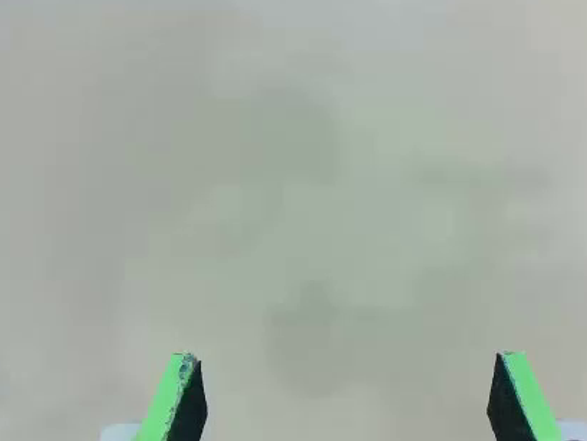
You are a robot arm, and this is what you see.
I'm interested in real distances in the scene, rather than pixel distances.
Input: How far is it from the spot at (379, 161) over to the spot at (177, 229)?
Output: 111 mm
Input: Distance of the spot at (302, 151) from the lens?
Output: 268 mm
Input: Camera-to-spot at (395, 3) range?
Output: 284 mm
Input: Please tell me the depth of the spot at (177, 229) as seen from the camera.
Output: 257 mm
